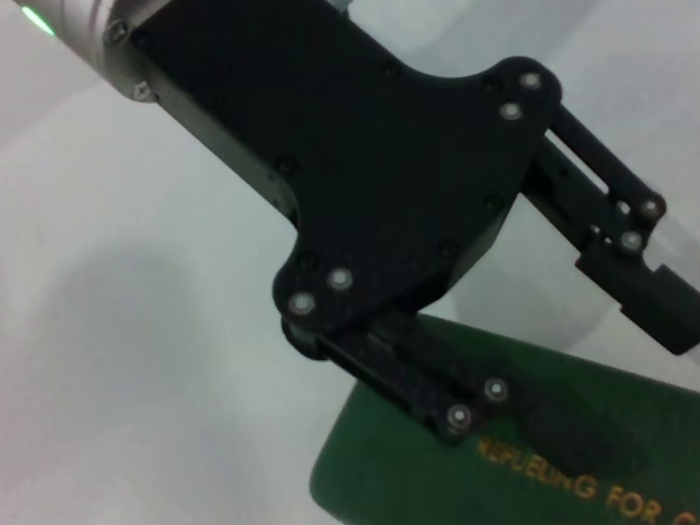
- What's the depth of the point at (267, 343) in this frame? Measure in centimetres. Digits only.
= 31
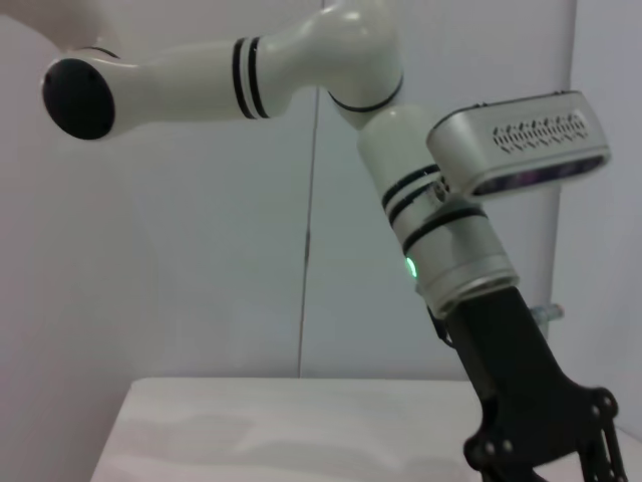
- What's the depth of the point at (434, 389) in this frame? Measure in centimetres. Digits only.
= 86
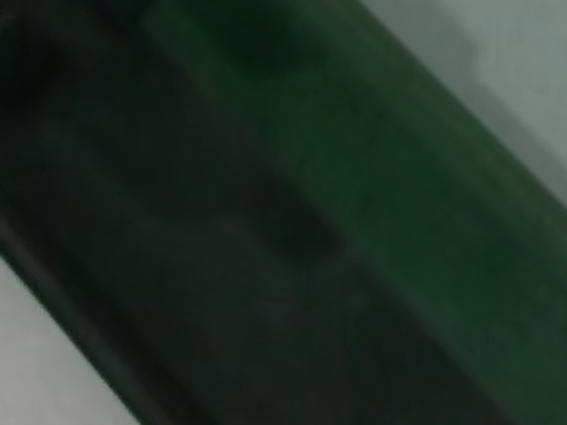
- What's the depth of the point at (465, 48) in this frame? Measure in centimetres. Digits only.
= 24
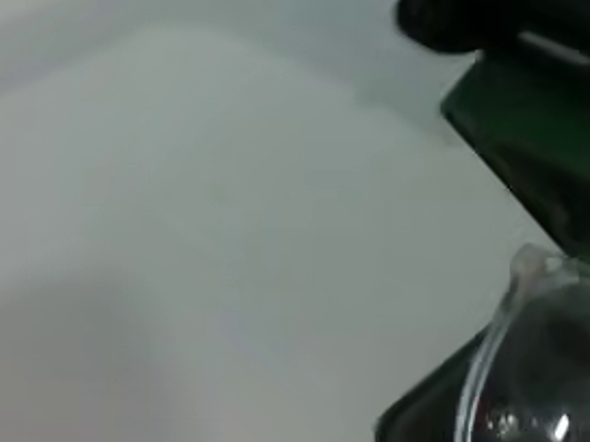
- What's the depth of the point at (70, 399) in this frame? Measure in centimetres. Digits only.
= 36
